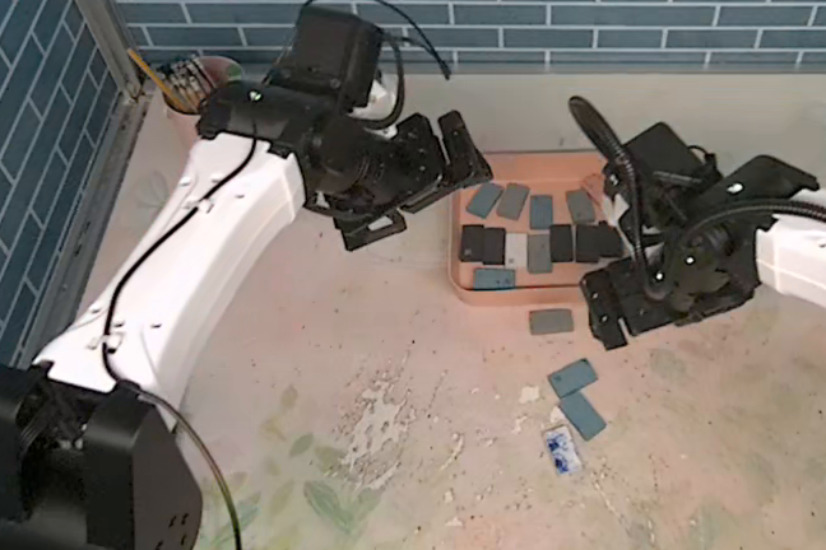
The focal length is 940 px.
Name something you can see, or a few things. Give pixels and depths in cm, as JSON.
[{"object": "blue eraser with print", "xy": [570, 380], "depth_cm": 95.5}]
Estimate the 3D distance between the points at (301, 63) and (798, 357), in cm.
60.5
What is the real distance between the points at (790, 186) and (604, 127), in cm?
14.7
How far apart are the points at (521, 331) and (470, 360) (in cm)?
6.2
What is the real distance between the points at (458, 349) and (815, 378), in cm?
36.9
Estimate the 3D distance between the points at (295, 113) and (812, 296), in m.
0.350
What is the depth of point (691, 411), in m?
0.938
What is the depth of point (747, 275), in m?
0.631
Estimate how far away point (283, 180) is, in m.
0.568
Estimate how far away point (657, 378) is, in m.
0.964
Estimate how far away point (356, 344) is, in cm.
97.9
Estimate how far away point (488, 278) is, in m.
1.029
